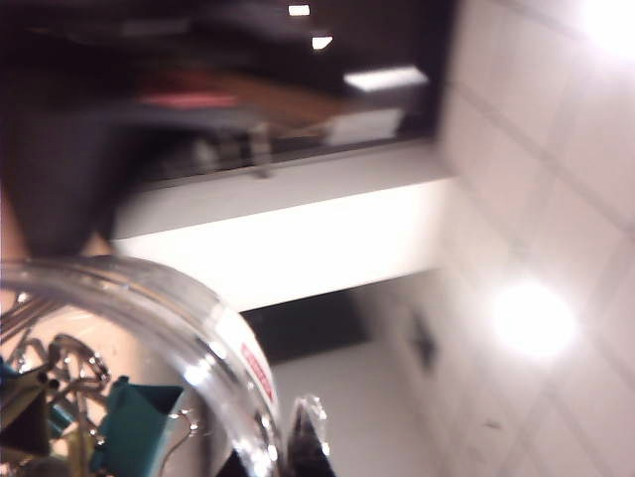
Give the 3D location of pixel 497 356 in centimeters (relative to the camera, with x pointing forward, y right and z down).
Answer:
(301.9, 116.2, 79.3)

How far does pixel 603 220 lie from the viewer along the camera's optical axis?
198.5 centimetres

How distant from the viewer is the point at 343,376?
201.32 inches

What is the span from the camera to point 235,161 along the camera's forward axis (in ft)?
10.877

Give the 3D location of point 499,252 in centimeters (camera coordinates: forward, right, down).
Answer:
(279.8, 109.0, 9.8)

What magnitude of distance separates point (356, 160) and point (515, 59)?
1337mm

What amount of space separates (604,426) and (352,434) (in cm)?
293.0

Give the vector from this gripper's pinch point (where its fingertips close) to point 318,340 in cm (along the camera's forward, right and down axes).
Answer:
(534.4, -4.2, 120.7)

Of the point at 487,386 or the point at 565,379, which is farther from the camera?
the point at 487,386

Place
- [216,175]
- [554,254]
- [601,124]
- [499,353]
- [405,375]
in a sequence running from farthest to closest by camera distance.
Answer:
[405,375]
[216,175]
[499,353]
[554,254]
[601,124]

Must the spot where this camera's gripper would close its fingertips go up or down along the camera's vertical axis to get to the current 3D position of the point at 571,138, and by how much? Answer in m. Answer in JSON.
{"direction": "up", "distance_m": 0.486}

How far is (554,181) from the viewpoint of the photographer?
2239 mm

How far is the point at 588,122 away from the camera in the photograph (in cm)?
196.9

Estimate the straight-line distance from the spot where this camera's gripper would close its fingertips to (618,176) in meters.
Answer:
2.173

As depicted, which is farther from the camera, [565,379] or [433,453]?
[433,453]

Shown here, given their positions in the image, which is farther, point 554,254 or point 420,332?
point 420,332

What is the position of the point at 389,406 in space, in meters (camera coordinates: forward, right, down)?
(4.876, 0.713, 1.828)

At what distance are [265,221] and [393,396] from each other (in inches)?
113.19

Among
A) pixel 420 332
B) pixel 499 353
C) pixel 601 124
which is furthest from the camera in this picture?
pixel 420 332

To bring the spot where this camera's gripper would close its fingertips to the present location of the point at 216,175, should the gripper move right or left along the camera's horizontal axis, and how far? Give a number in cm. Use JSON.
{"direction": "left", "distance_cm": 77.3}

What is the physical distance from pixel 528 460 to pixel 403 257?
157.8 centimetres

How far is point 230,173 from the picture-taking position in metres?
3.324

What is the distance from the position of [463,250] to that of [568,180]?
1130mm

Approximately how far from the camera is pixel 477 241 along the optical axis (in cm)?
300.7

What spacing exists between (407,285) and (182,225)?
2243 mm

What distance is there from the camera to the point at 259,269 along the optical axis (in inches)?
129.04

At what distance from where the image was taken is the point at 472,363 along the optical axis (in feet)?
11.059
